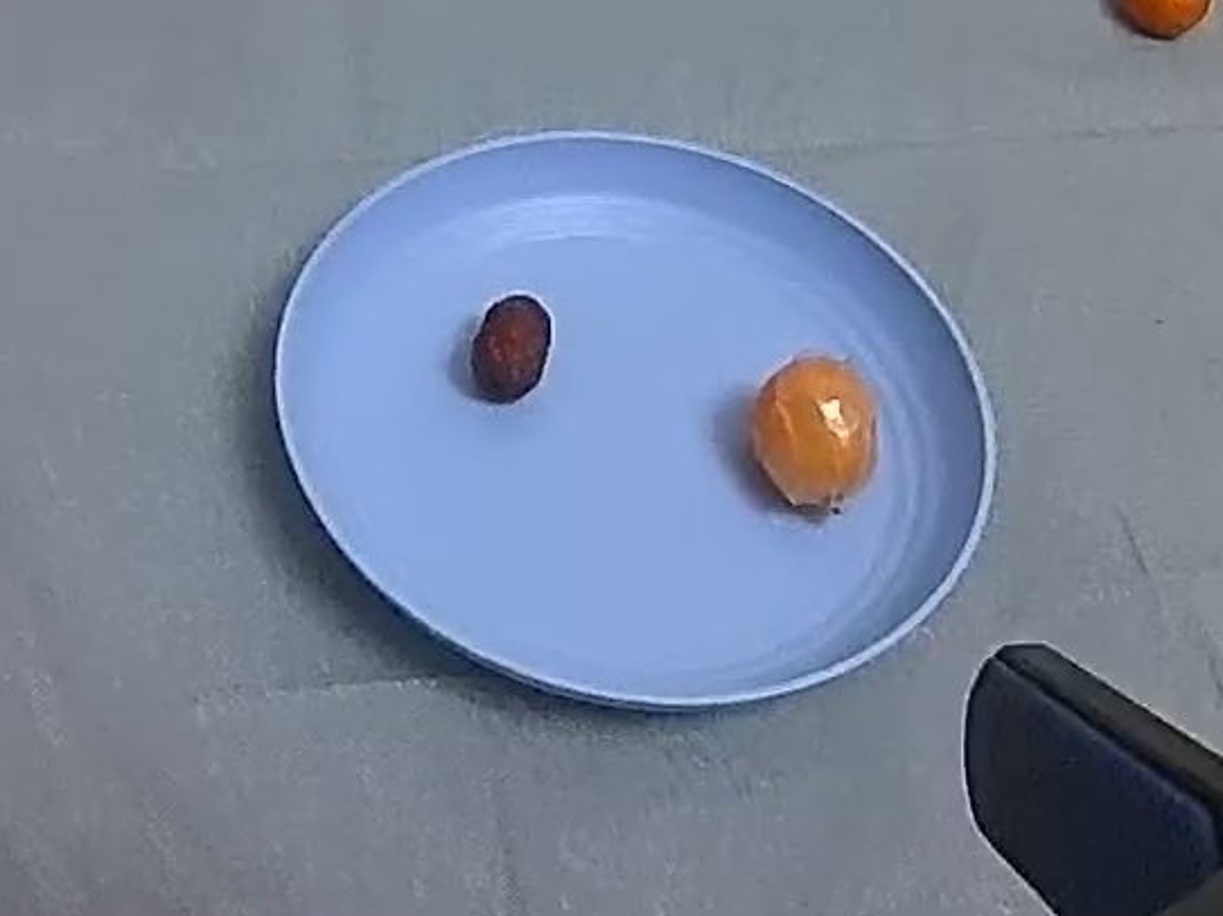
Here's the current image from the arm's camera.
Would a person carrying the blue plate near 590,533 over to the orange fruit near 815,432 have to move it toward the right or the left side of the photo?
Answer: right
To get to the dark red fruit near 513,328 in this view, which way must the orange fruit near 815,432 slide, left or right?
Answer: left
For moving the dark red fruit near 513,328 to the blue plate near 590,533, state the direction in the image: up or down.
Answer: down
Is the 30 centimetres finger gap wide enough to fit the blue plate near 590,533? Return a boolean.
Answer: true
